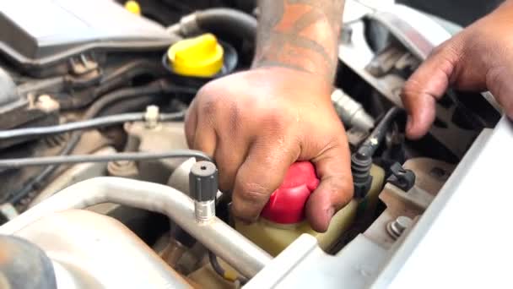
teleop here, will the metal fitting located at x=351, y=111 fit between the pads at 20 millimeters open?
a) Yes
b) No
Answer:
b)
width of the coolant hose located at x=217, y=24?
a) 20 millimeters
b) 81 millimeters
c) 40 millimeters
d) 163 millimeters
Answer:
c)
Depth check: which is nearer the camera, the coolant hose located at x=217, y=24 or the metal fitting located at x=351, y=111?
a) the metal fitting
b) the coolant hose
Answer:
a)
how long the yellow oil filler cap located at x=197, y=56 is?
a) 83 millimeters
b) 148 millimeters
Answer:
a)
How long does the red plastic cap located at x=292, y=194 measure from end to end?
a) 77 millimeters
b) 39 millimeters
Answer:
a)
